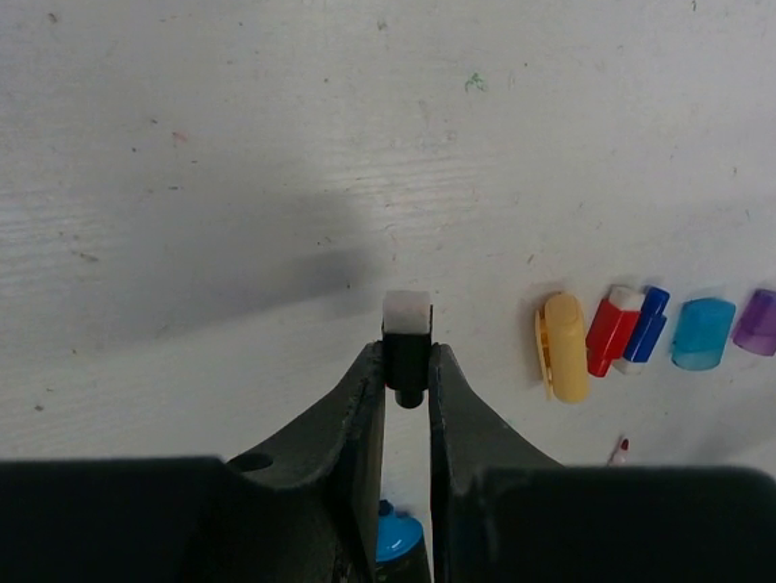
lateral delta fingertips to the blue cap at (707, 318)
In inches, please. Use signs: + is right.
5.2
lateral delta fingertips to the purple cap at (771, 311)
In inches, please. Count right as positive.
6.8
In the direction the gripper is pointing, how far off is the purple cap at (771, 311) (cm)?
7.3
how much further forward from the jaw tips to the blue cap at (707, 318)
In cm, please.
6.0
